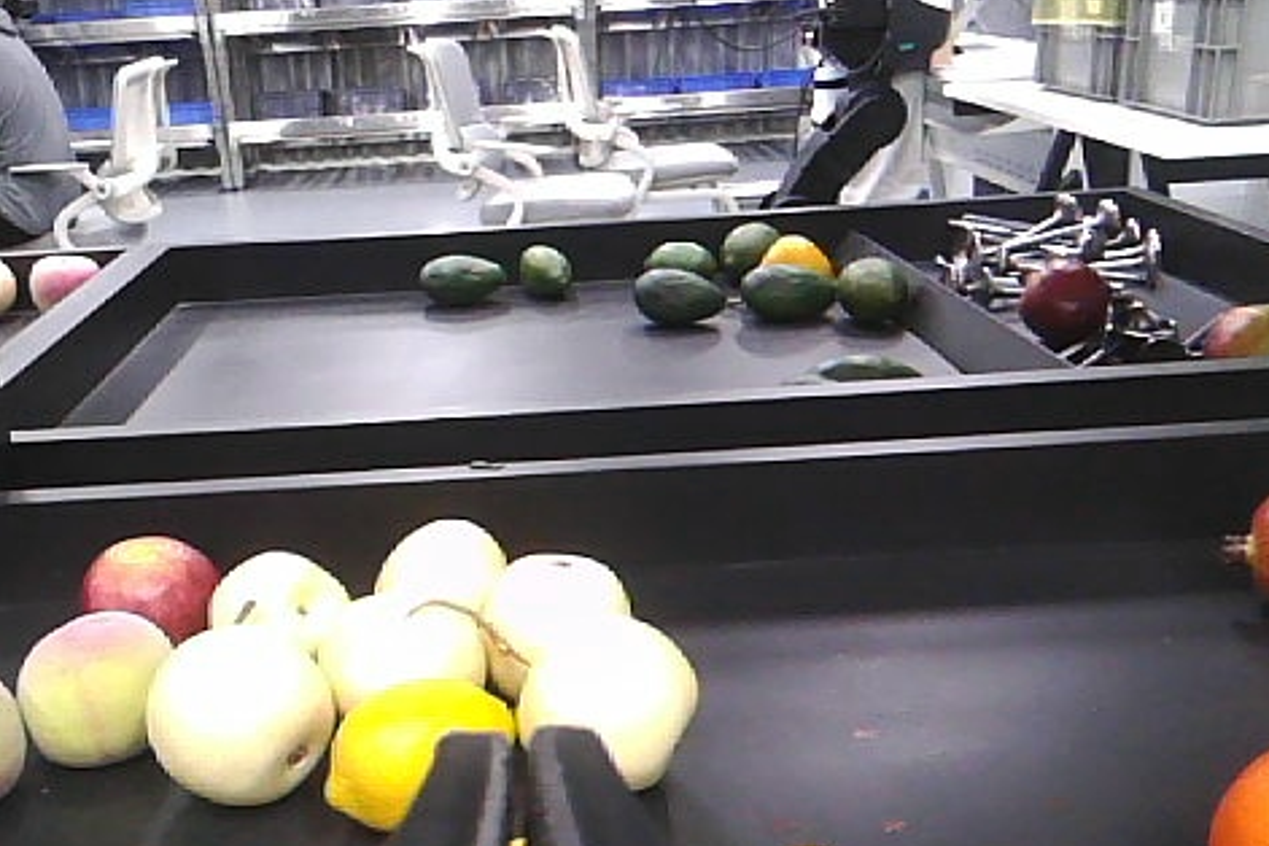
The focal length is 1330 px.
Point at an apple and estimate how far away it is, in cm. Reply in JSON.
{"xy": [87, 674], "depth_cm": 65.3}
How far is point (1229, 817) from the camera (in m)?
0.51
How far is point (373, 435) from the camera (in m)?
0.93
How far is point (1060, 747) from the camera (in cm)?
63.6
